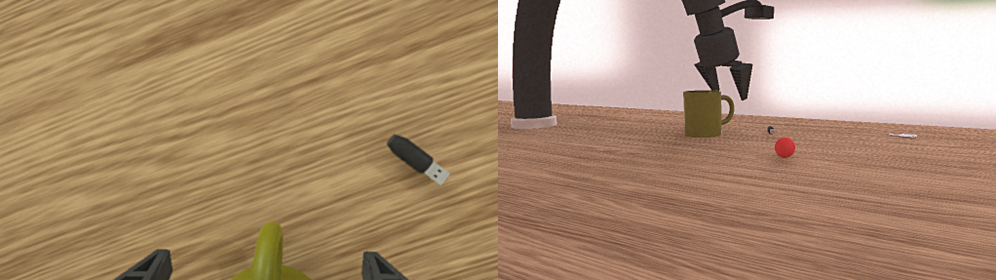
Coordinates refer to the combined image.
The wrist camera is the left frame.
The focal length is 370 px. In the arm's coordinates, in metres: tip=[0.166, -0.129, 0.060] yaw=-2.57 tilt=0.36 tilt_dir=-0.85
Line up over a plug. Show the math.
Plug: pixel (417, 158)
Where the gripper would land: (267, 259)
Error right in the image ≈ 0.074 m
Error up in the image ≈ 0.037 m
Image right, in the arm's axes = (cos(yaw), sin(yaw)) = (cos(-2.57), sin(-2.57)) = (-0.841, -0.541)
Image up, in the arm's axes = (-sin(yaw), cos(yaw)) = (0.541, -0.841)
Move = error right × image right + error up × image up = 0.074 × (-0.841, -0.541) + 0.037 × (0.541, -0.841) = (-0.042, -0.071) m
New position = tip + move = (0.166, -0.129) + (-0.042, -0.071) = (0.124, -0.200) m
Distance to move = √((-0.042)² + (-0.071)²) = 0.082 m
Already lined up (within 0.02 m)? 0.082 ≥ 0.02, so no
